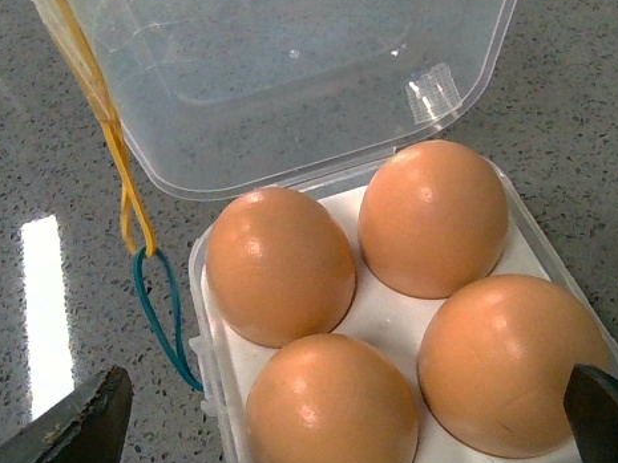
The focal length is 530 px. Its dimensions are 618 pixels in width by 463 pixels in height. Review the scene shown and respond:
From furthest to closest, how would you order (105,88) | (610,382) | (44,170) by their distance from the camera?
(44,170), (105,88), (610,382)

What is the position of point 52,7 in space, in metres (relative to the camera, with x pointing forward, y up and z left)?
(0.096, 0.040, 0.046)

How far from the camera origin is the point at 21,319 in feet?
0.64

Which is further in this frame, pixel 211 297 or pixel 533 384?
pixel 211 297

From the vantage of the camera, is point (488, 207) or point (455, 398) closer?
point (455, 398)

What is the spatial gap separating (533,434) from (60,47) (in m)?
0.12

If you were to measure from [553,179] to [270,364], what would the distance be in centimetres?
13.7

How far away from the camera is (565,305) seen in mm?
112

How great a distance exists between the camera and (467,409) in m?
0.11

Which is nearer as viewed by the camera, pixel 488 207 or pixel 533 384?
pixel 533 384

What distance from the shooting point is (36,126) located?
0.26m

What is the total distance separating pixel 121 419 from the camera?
0.10 metres

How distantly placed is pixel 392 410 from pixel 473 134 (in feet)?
0.46

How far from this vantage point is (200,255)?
0.506ft

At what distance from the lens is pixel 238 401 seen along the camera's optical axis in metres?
0.13

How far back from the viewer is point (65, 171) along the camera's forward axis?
239 millimetres

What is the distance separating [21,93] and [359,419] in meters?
0.26

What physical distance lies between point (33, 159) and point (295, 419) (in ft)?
0.66

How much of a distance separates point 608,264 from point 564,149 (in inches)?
2.07

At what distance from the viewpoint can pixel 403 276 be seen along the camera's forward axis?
5.60 inches

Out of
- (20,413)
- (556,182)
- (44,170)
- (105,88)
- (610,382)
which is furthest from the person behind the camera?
(44,170)

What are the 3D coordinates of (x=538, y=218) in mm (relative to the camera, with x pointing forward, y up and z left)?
(193, 5, -83)

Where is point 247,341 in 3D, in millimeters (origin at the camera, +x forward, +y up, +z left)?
(144, -30, 17)
